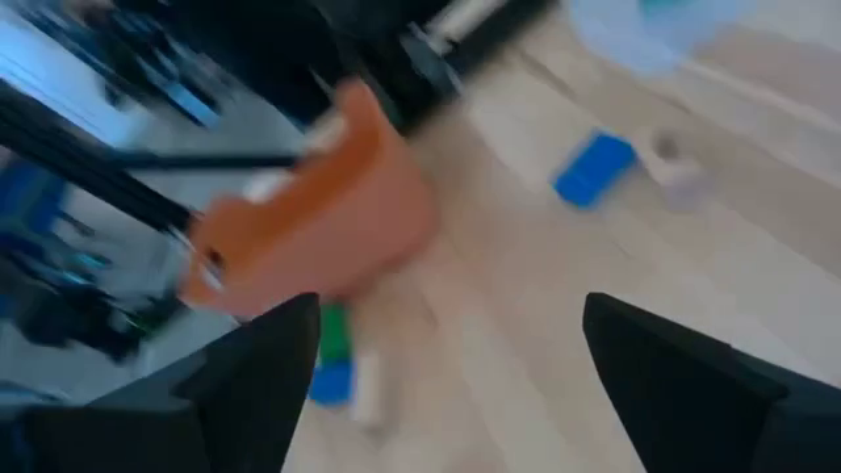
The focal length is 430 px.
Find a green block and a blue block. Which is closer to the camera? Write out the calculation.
Green block: pixel (334, 348), depth ≈ 41.2 cm
Blue block: pixel (606, 158), depth ≈ 35.2 cm
Depths: 35.2 < 41.2
Closer to the camera: blue block
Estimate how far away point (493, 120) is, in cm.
48.9
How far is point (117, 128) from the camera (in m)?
4.053
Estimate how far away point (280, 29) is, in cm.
110.4
